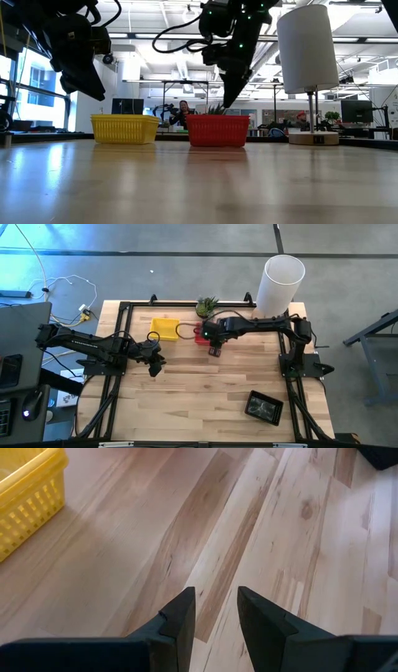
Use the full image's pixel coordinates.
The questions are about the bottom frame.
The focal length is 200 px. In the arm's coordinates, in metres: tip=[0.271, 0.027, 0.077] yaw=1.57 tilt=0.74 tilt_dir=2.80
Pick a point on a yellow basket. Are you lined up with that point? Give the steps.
Yellow basket: at (25, 498)
Spot straight below the gripper: (182, 612)
Error right in the picture ≈ -0.121 m
Error up in the picture ≈ 0.066 m
Picture right, in the arm's axes = (cos(yaw), sin(yaw)) = (cos(1.57), sin(1.57)) = (0.001, 1.000)
Picture up, in the arm's axes = (-sin(yaw), cos(yaw)) = (-1.000, 0.001)
Move = error right × picture right + error up × picture up = -0.121 × (0.001, 1.000) + 0.066 × (-1.000, 0.001) = (-0.066, -0.121) m
Goal = tip + move = (0.271, 0.027) + (-0.066, -0.121) = (0.205, -0.094) m
Distance to move = √((-0.066)² + (-0.121)²) = 0.138 m
Lined up (within 0.02 m)? 0.138 ≥ 0.02, so no
